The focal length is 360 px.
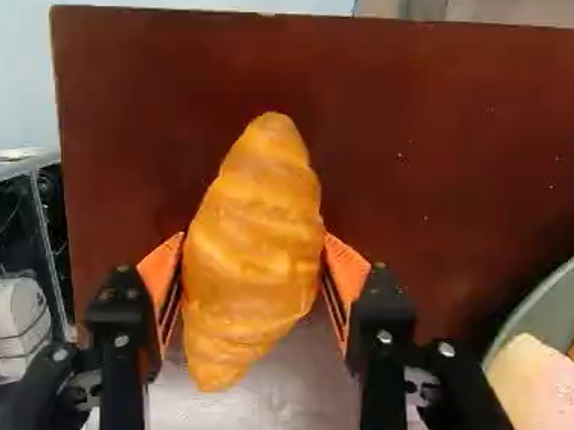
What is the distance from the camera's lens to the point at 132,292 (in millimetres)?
128

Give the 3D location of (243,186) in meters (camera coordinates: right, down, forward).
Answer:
(-0.019, -0.013, 0.156)

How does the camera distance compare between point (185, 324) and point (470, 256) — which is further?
point (470, 256)

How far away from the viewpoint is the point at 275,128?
0.161 metres

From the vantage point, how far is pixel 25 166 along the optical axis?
583mm

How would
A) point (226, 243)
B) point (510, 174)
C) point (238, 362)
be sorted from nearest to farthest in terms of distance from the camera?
point (226, 243)
point (238, 362)
point (510, 174)

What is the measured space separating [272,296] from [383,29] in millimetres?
136

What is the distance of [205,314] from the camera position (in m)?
0.164

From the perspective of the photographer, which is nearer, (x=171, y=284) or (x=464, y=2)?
(x=171, y=284)

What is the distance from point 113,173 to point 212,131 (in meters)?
0.055

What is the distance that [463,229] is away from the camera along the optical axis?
213 mm

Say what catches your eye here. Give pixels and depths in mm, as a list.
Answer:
- croissant (257, 246): 157 mm
- plate (544, 305): 225 mm
- dark table (406, 137): 193 mm

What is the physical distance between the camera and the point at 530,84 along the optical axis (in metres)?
0.192

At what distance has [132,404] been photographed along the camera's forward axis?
103 mm

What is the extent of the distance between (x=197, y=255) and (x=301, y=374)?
0.117m

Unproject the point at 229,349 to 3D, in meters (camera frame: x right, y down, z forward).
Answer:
(-0.027, 0.063, 0.172)

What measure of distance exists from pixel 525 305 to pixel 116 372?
20.6cm

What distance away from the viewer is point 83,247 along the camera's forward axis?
0.613 ft
